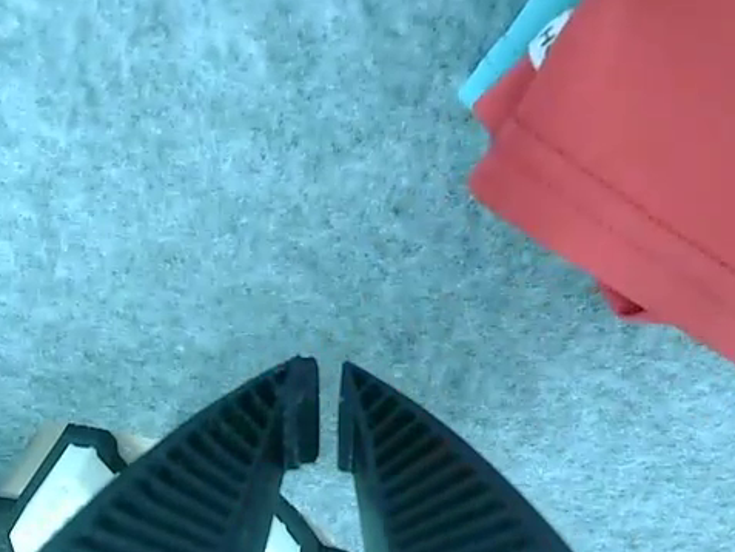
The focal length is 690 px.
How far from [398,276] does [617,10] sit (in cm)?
10.0

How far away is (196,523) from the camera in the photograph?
0.297 ft

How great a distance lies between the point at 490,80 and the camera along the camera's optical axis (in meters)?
0.15

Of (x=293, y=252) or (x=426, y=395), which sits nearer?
(x=293, y=252)

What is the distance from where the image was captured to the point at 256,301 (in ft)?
0.70

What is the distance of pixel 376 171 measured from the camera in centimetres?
18.4

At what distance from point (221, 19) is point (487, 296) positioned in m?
0.10

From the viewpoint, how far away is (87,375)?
0.24 meters

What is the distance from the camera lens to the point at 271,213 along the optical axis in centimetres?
19.5

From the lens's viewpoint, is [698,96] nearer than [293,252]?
Yes

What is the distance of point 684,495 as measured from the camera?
240 mm

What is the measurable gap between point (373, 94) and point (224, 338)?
0.09 metres

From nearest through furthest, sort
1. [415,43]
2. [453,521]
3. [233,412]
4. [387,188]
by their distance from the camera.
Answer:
[453,521] → [233,412] → [415,43] → [387,188]

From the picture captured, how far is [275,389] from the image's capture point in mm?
124

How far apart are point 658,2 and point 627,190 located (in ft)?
0.11

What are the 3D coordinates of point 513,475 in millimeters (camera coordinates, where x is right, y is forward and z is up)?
(51, 244, -70)

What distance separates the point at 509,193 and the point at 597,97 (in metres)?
0.02

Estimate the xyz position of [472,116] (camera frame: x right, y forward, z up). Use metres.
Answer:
(0.026, 0.173, 0.040)

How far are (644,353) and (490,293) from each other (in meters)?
0.05

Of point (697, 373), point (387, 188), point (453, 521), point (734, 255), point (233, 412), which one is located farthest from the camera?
point (697, 373)

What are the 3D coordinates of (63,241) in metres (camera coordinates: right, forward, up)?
(-0.091, 0.208, 0.010)

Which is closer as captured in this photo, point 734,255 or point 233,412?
point 233,412

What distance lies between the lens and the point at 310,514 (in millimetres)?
265
